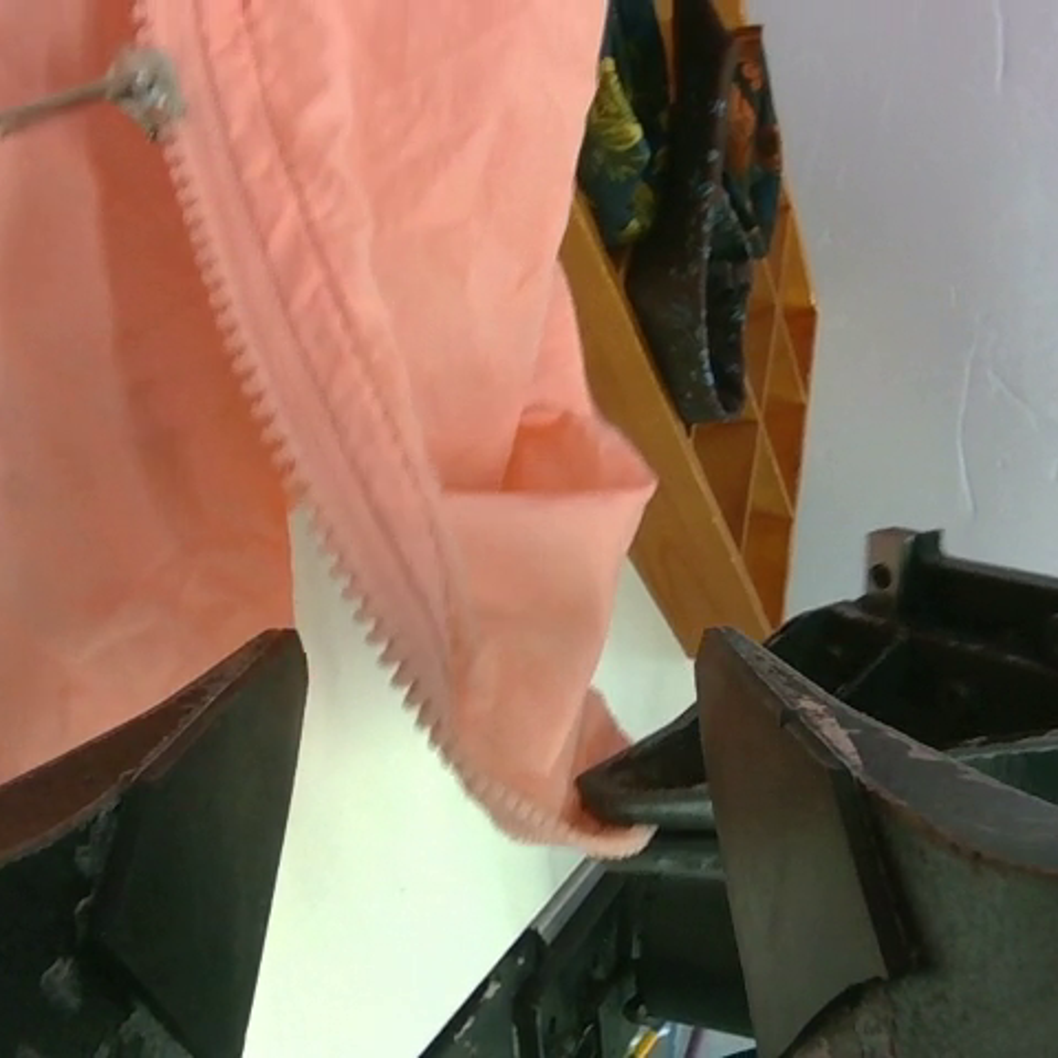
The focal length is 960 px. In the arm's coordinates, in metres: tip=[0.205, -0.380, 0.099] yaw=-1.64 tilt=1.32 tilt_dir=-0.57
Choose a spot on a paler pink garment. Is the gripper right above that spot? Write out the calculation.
Paler pink garment: pixel (300, 274)
Where the gripper would land: (474, 651)
Offset right in the image ≈ -0.033 m
Offset up in the image ≈ 0.053 m
Image right, in the arm's axes = (cos(yaw), sin(yaw)) = (cos(-1.64), sin(-1.64)) = (-0.069, -0.998)
Image up, in the arm's axes = (-sin(yaw), cos(yaw)) = (0.998, -0.069)
Move = offset right × image right + offset up × image up = -0.033 × (-0.069, -0.998) + 0.053 × (0.998, -0.069) = (0.055, 0.029) m
Goal = tip + move = (0.205, -0.380) + (0.055, 0.029) = (0.260, -0.351) m
Distance to move = √(0.055² + 0.029²) = 0.062 m
Lined up (within 0.02 m)? 0.062 ≥ 0.02, so no
